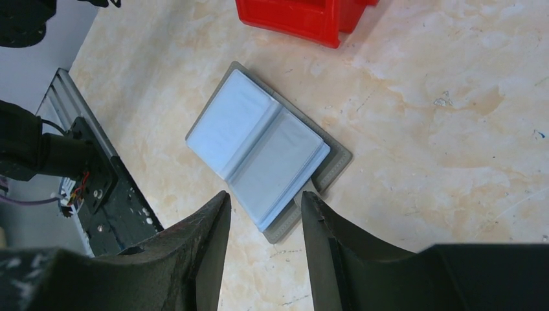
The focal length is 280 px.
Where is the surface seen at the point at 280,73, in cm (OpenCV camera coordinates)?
(0.6, -8.4, 28.2)

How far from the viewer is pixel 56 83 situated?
2.020 feet

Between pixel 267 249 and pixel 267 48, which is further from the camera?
pixel 267 48

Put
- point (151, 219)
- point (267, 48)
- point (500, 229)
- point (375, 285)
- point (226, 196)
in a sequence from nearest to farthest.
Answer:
point (375, 285), point (226, 196), point (500, 229), point (267, 48), point (151, 219)

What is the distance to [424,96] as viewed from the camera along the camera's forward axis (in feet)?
0.674

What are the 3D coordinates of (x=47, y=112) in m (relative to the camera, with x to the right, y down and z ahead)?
(-0.501, -0.099, 0.610)

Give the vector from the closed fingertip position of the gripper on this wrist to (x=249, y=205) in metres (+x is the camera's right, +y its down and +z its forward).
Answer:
(-0.019, 0.022, 0.104)

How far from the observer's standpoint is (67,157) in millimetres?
411

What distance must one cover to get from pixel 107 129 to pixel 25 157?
0.117m

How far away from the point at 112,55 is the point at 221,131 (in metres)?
0.358

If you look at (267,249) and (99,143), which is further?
(99,143)

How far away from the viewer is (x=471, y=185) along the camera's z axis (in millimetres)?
180

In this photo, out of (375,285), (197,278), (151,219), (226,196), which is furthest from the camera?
(151,219)

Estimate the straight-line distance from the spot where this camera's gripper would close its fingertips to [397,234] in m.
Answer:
0.109

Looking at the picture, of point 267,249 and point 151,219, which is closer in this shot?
point 267,249

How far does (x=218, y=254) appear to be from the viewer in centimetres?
11.2

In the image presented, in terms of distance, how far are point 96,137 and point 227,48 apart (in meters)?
0.285

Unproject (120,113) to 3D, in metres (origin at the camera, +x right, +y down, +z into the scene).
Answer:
(-0.244, -0.069, 0.441)

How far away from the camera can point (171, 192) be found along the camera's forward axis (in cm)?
33.7

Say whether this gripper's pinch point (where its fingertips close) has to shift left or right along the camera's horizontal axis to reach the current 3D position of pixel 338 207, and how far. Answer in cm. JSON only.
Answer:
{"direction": "right", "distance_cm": 5.5}

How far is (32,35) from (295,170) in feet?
0.769

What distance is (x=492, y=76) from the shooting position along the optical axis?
18.5cm

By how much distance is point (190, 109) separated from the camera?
1.140 ft

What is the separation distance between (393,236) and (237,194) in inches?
5.44

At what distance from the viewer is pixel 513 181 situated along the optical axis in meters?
0.169

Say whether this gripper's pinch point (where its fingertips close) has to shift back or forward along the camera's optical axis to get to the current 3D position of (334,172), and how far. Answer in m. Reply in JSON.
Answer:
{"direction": "forward", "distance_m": 0.079}

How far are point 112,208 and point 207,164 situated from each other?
0.205 metres
